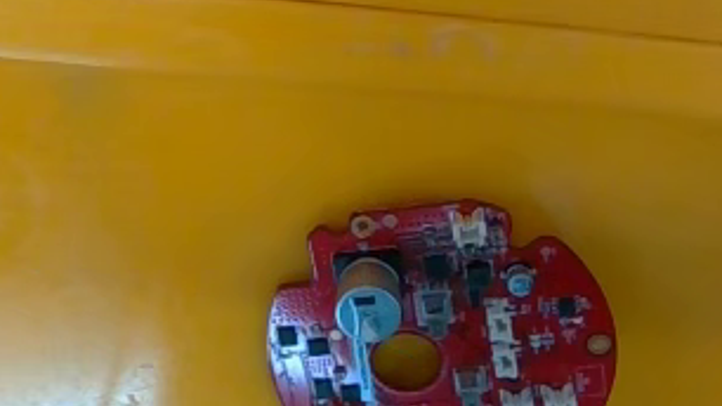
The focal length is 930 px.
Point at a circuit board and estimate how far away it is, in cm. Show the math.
Location: (517, 350)
Edge pixels: (270, 350), (614, 350)
Apparent size = 614 - 270 = 344 px
True size ~ 9.0 cm
Distance = focal length * true size / apparent size = 930 * 9.0 / 344 = 24.3 cm
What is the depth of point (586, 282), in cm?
23.6
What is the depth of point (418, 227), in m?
0.236
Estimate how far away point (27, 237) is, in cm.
24.1
